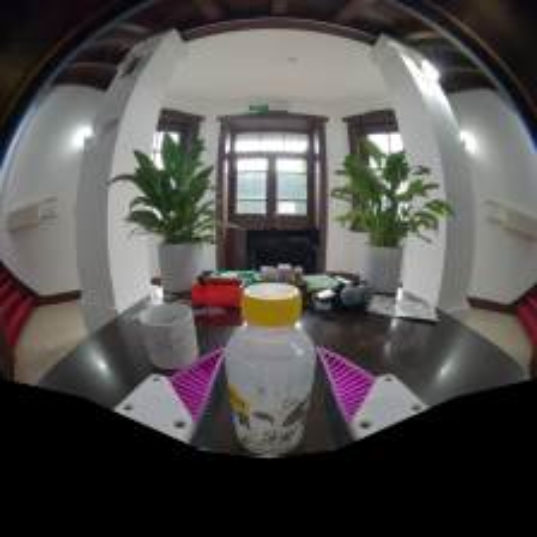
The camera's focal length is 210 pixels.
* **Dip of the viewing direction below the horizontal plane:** 12 degrees
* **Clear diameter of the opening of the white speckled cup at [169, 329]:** 87 mm
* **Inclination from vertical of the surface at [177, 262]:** 5 degrees
